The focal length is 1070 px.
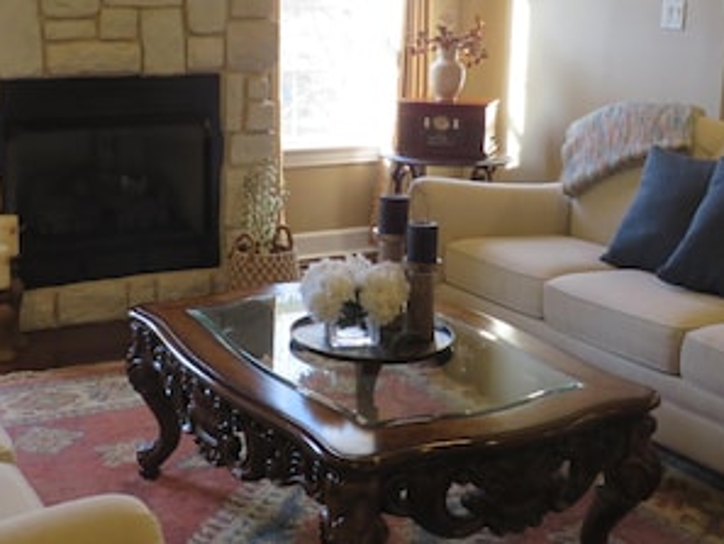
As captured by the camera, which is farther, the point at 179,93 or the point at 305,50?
the point at 305,50

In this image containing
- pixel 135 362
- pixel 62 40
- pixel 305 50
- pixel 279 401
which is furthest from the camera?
pixel 305 50

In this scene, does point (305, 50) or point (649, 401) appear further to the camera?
point (305, 50)

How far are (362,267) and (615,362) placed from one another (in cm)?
109

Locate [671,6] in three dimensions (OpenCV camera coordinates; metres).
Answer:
(1.26, -1.09, 4.41)

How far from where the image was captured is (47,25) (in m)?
4.08

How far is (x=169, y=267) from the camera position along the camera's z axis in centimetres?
461

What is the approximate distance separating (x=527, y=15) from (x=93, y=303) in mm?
2498

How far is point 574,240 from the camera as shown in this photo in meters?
4.03

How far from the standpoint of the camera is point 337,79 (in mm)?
5420

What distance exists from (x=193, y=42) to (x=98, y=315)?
3.97ft

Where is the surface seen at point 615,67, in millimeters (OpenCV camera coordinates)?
(1107, -901, 4721)

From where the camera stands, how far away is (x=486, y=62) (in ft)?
18.0

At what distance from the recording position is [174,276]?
15.1 ft

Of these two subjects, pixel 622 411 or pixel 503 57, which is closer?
pixel 622 411

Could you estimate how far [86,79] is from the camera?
422 cm

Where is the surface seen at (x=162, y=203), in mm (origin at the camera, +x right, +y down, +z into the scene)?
(-872, -298, 4602)

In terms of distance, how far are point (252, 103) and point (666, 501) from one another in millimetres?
2471

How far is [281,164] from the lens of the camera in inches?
196

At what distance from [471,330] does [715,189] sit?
1.06 metres

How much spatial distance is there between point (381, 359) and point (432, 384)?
0.13 meters

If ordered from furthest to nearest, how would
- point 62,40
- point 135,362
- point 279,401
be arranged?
1. point 62,40
2. point 135,362
3. point 279,401

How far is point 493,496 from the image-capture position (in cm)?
217
